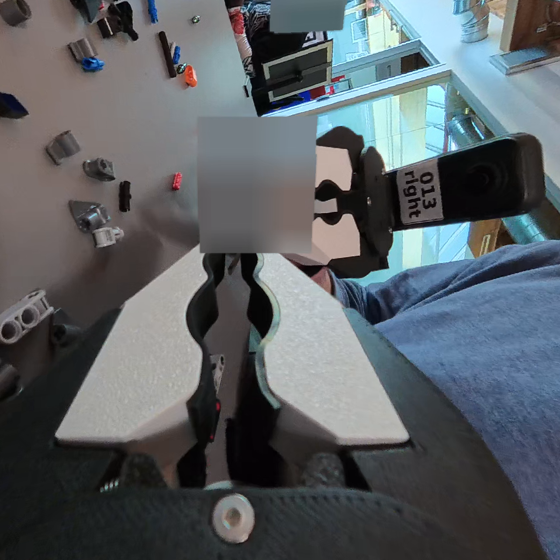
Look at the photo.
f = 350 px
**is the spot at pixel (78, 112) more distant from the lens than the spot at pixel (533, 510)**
No.

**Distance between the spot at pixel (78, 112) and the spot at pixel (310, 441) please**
16.8 cm.

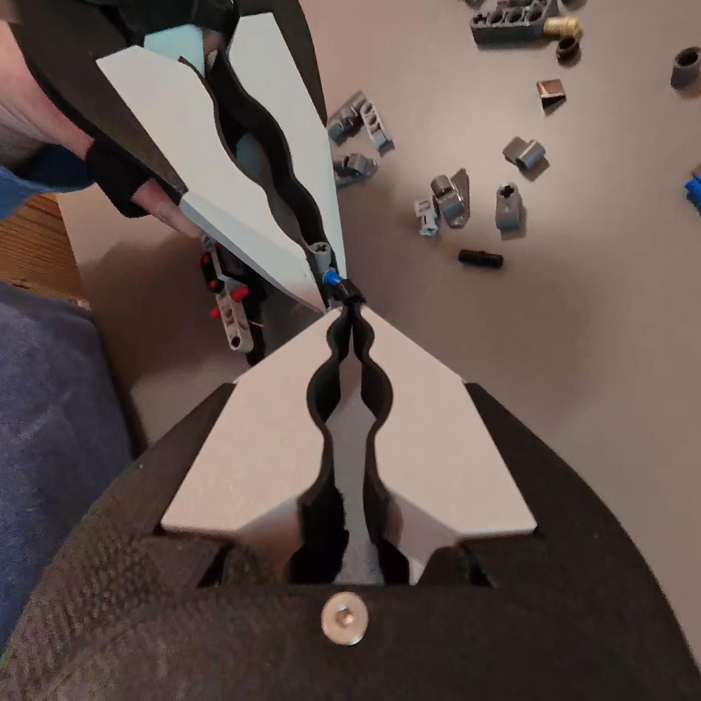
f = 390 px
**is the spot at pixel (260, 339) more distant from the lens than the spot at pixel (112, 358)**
No.

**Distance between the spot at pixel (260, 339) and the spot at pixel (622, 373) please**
14.8 cm.

